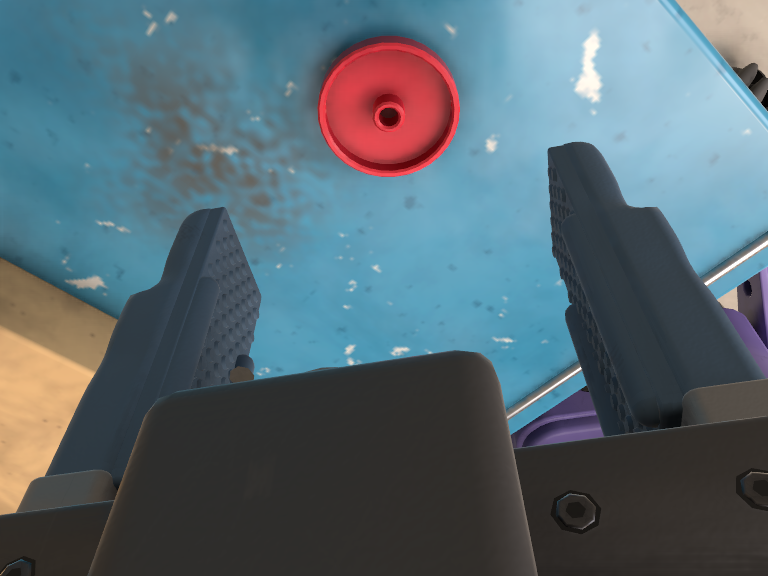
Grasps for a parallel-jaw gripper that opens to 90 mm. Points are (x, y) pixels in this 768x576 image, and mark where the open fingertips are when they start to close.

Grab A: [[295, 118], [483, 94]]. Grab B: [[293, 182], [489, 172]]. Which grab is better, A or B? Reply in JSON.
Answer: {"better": "A", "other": "slips"}

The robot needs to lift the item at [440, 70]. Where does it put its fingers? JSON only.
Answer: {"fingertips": [[283, 111], [494, 102]]}

